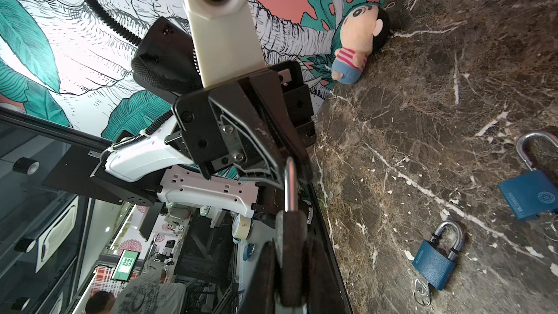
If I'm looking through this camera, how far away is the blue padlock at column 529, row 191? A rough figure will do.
That's 20cm.
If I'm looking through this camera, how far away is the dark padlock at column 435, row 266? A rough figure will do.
That's 25cm.
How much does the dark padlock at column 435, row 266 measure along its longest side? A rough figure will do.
I make the dark padlock at column 435, row 266 about 7cm.
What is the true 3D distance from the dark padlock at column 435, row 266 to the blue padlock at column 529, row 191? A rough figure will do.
12cm
